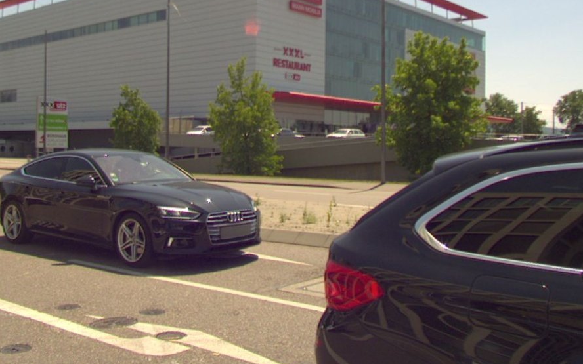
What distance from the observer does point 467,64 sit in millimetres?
33565

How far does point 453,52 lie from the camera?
34598 millimetres

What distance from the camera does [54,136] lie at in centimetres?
5445

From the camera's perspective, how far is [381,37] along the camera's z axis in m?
30.8

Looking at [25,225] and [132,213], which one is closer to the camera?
[132,213]

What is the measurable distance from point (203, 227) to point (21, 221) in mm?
3238

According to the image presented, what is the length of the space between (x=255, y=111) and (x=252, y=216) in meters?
34.0

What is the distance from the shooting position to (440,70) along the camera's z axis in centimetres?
3496

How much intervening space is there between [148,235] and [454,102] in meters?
28.3

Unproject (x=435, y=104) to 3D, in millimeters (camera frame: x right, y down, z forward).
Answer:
(7100, -3784, 33472)

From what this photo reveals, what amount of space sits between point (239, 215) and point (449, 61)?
28922 millimetres

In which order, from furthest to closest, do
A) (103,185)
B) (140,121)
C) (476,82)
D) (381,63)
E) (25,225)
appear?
(140,121)
(476,82)
(381,63)
(25,225)
(103,185)

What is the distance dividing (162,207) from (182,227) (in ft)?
1.05

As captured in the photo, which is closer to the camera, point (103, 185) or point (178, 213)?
point (178, 213)

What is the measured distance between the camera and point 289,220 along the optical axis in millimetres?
11359

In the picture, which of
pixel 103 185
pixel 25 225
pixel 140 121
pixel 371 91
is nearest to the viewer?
pixel 103 185

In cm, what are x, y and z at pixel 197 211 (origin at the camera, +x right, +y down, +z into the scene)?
(-107, 32, 740)

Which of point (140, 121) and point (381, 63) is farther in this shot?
point (140, 121)

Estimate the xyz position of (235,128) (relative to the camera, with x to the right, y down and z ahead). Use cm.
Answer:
(-364, -336, 4180)

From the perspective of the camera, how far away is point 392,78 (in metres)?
35.4

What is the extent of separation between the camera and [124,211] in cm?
780

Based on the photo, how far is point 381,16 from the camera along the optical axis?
30.8 m

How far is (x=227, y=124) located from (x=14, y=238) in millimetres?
34635
